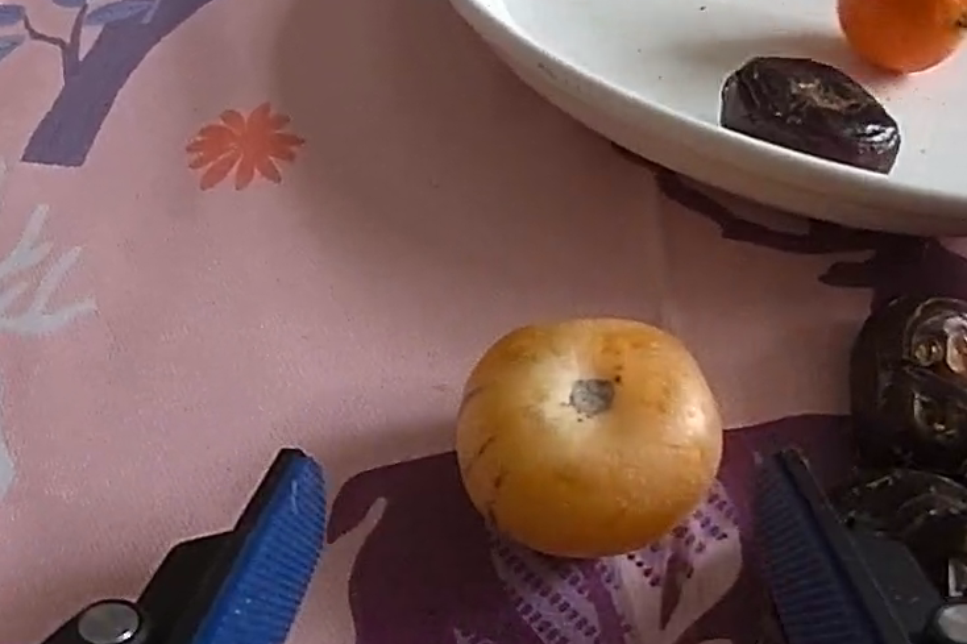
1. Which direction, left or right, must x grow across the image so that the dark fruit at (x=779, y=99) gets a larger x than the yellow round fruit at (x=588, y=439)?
right
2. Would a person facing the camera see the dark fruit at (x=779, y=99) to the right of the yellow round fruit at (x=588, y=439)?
no
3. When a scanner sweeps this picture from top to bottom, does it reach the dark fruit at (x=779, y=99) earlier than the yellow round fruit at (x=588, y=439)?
yes
